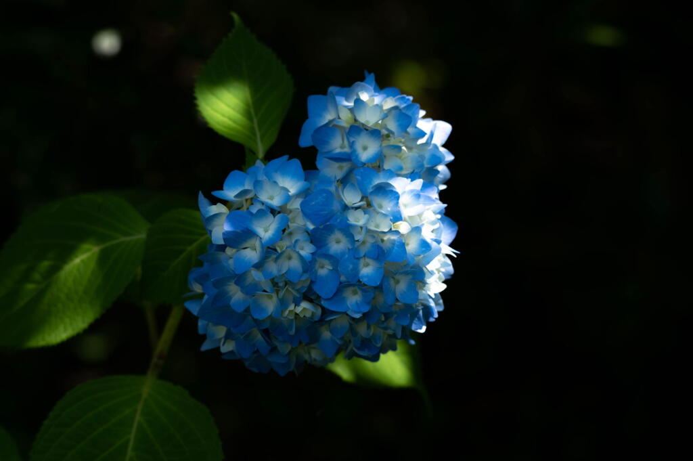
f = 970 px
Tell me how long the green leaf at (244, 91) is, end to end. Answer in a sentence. I make the green leaf at (244, 91) about 83 millimetres.
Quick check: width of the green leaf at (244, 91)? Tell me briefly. Probably around 54 millimetres.
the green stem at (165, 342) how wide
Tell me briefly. Approximately 7 millimetres.
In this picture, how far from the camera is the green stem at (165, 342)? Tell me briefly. About 547 millimetres.
